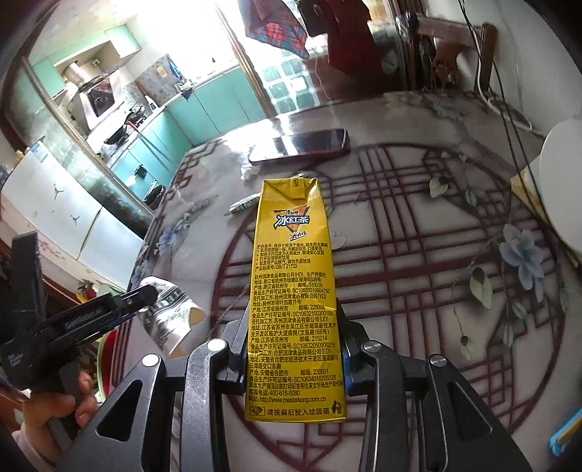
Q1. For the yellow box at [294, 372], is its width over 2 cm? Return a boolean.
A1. True

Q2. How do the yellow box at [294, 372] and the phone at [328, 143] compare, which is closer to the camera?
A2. The yellow box

